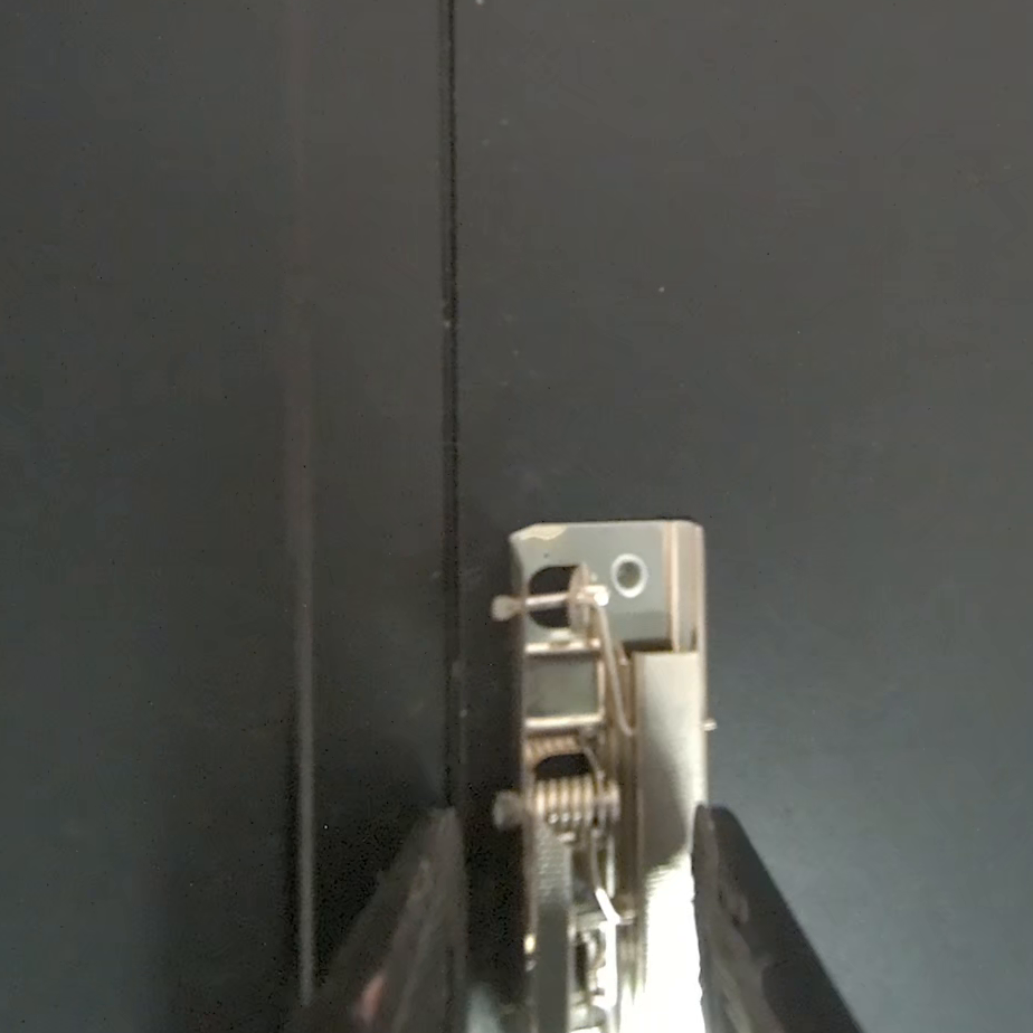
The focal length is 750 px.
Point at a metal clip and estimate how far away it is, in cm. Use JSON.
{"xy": [608, 580], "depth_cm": 10.3}
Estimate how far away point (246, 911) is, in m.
0.087
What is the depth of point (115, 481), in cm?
8.5
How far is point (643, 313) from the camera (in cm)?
10.9
